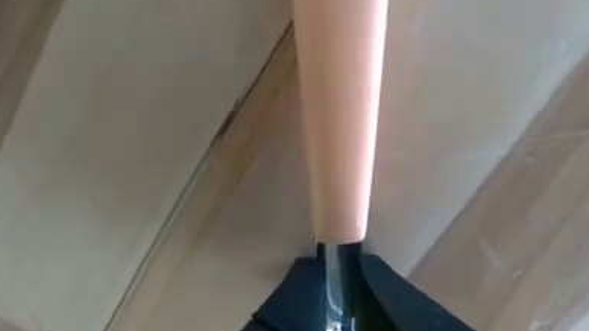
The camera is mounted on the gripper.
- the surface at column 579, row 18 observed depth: 8.6 cm
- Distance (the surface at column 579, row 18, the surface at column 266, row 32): 5.4 cm
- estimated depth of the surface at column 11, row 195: 9.2 cm
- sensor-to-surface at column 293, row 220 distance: 9.6 cm
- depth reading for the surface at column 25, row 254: 9.6 cm
